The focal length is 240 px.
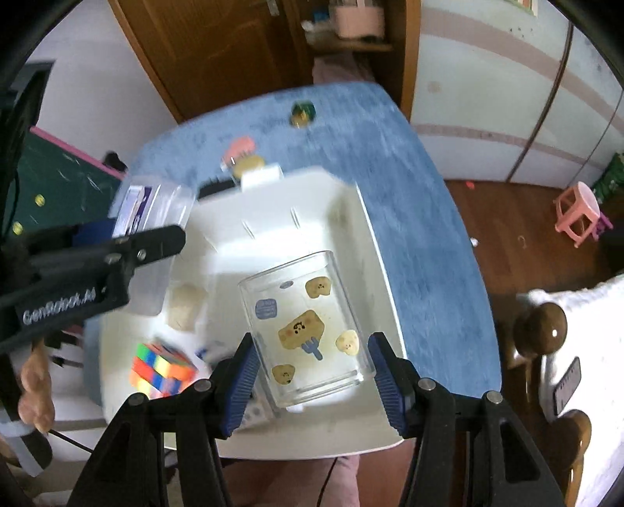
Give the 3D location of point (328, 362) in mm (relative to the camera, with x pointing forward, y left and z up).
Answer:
(83, -4, -31)

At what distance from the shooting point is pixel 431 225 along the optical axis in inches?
10.58

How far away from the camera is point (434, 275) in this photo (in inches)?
9.71

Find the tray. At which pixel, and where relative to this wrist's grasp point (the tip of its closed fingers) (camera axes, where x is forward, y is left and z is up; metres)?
(273, 207), offset (0.122, 0.047, 0.111)

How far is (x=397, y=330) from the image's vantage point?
0.500ft

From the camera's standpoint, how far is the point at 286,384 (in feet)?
0.27

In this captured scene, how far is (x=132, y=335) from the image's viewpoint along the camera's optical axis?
24.0 centimetres

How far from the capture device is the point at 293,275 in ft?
0.29

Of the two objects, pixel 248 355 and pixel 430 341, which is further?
pixel 430 341

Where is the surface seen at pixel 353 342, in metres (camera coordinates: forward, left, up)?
(0.085, -0.014, -0.024)

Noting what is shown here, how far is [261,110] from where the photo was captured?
41.8 cm

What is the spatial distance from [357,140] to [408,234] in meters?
0.19

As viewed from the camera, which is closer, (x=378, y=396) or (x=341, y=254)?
(x=378, y=396)

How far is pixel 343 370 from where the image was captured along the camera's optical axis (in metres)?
0.08

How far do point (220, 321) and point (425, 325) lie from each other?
22.8 cm

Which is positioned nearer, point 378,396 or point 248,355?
point 248,355

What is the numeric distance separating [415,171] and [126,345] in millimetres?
455

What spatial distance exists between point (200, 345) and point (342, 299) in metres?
0.23
